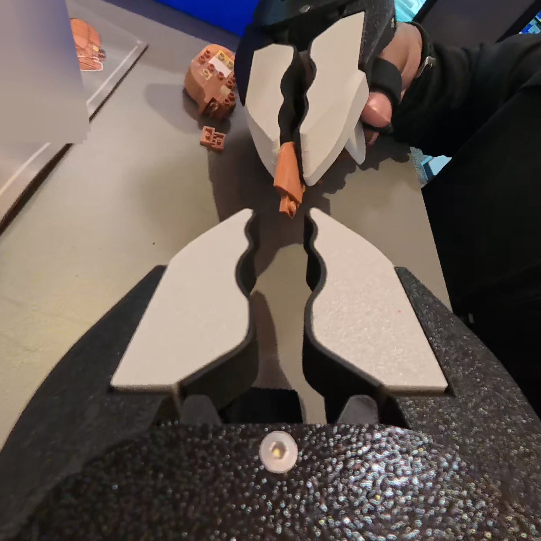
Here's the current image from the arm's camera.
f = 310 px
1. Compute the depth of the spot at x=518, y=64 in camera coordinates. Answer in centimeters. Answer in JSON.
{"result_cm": 29.4}
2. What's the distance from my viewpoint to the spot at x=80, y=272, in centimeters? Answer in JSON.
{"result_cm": 14.5}
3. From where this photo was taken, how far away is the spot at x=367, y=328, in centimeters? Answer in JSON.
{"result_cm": 7.5}
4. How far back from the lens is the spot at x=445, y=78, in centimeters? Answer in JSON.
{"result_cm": 29.9}
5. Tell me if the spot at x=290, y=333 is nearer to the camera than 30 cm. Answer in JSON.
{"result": true}
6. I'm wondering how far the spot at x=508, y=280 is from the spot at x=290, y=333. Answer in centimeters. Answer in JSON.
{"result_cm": 19.8}
